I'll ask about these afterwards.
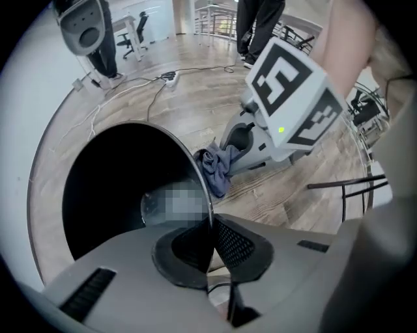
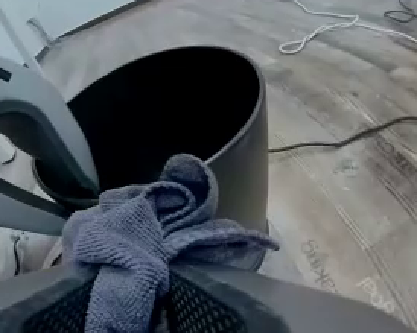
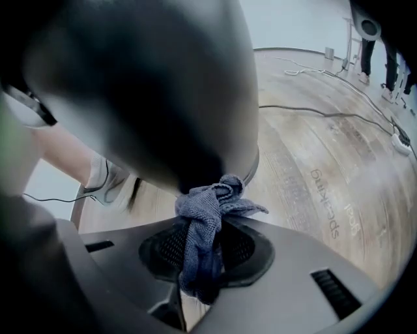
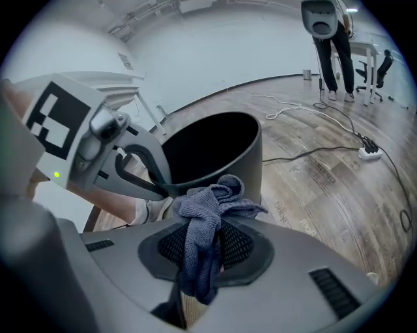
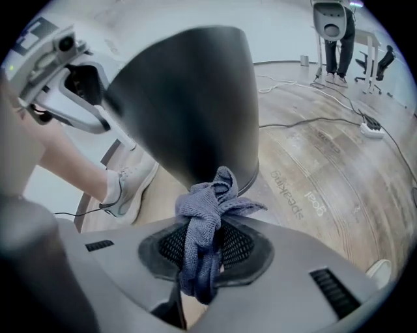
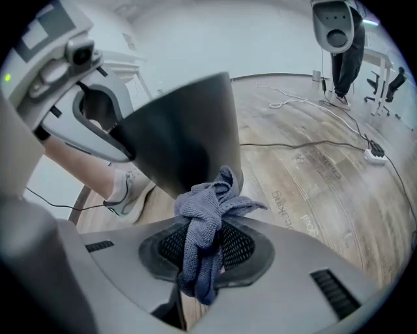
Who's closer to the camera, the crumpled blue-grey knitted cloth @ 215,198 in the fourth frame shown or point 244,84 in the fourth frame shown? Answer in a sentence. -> The crumpled blue-grey knitted cloth @ 215,198 in the fourth frame shown is closer to the camera.
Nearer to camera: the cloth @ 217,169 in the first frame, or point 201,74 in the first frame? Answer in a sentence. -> The closer one is the cloth @ 217,169 in the first frame.
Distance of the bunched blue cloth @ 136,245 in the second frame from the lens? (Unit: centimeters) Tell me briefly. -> Around 8.4cm.
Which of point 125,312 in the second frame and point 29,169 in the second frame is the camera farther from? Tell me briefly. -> That would be point 29,169 in the second frame.
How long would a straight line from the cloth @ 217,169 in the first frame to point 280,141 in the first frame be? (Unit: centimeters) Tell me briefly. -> Roughly 11.2cm.
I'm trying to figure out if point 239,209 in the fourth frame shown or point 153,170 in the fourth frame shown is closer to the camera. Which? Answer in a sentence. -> Point 239,209 in the fourth frame shown is closer to the camera.
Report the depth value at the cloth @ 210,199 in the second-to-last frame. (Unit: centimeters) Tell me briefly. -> About 9.4cm from the camera.
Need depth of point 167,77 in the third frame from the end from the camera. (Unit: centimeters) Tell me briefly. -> That's 223.8cm.
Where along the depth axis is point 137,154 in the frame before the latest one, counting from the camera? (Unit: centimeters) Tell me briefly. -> Roughly 57.8cm from the viewpoint.
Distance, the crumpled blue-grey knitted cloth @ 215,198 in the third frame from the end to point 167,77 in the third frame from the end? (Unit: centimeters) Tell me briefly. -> About 363.5cm, straight-line.
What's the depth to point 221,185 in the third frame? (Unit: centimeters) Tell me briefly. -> About 10.3cm from the camera.
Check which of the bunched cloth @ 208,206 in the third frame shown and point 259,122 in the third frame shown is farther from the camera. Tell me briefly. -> I'd go with point 259,122 in the third frame shown.
